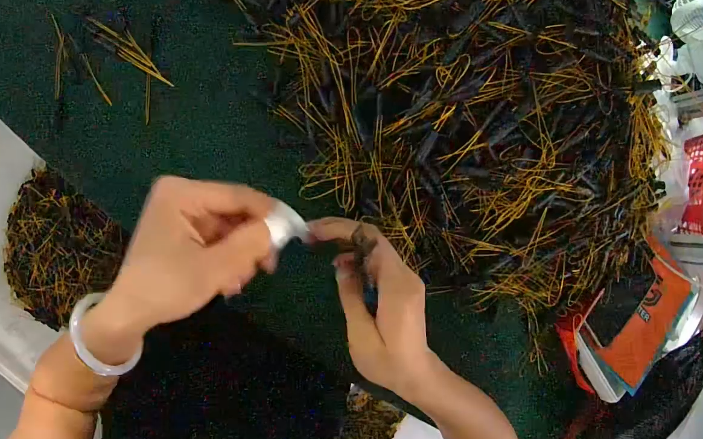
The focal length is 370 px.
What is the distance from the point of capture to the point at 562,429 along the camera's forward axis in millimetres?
406

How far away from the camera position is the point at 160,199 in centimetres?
18.5

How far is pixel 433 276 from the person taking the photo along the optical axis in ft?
1.224

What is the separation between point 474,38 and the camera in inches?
10.36

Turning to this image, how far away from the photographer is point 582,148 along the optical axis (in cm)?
27.3

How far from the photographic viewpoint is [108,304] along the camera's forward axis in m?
0.190

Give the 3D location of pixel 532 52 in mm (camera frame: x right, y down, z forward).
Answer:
(152, -133, 253)

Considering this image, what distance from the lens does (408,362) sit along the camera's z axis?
0.814 ft

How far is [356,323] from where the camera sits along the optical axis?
0.800 ft

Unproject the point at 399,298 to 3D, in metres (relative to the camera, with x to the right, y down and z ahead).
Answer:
(0.032, 0.051, 0.236)

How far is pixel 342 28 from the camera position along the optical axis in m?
0.319
